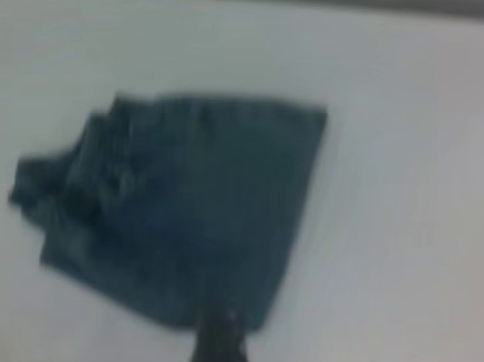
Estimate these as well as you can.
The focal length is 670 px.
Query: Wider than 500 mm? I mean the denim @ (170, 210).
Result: no
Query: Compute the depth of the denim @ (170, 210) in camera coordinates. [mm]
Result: Roughly 666 mm from the viewpoint.
